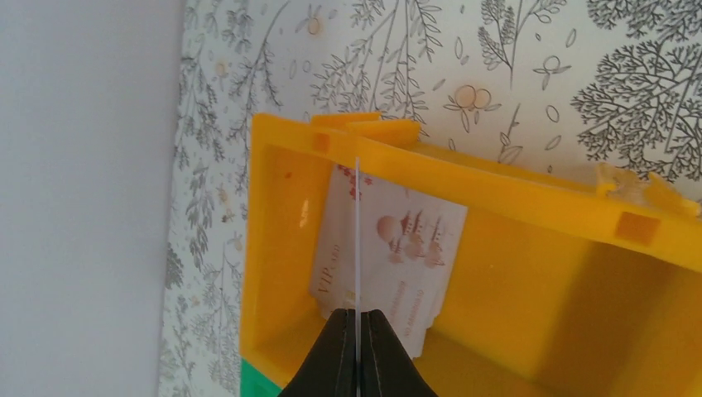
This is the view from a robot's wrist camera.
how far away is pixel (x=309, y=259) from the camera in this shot 17.9 centimeters
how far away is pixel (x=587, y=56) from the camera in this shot 13.8 centimeters
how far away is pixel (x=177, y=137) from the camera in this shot 30.3 centimeters
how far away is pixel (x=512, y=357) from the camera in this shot 17.8 centimeters
